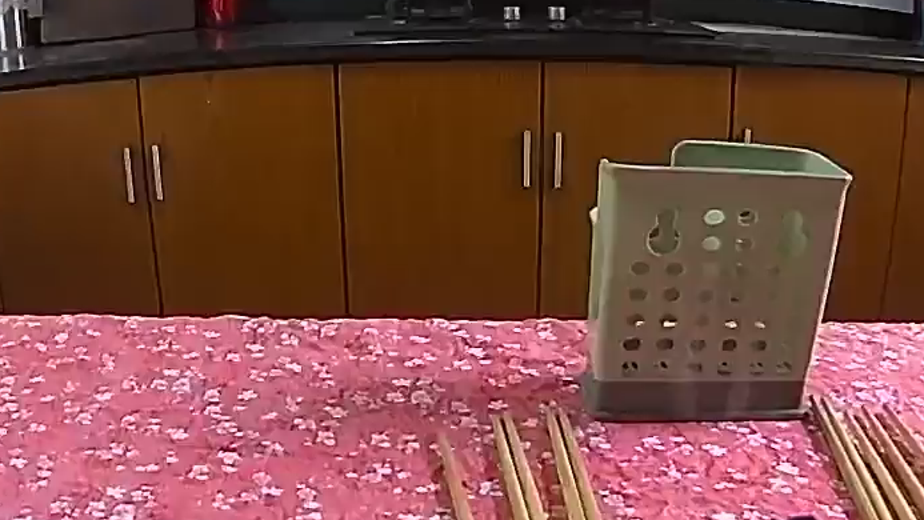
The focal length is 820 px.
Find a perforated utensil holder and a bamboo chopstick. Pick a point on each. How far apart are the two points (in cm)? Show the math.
Perforated utensil holder: at (714, 248), depth ≈ 39.4 cm
Bamboo chopstick: at (463, 514), depth ≈ 35.2 cm
Gap across the image ≈ 17.5 cm
Depth gap = 39.4 - 35.2 = 4.2 cm
Distance = sqrt(gap across the image^2 + depth gap^2) = sqrt(17.5^2 + 4.2^2) = 18.0 cm
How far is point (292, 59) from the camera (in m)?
1.418
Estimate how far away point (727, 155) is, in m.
0.430
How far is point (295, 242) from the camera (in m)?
1.546
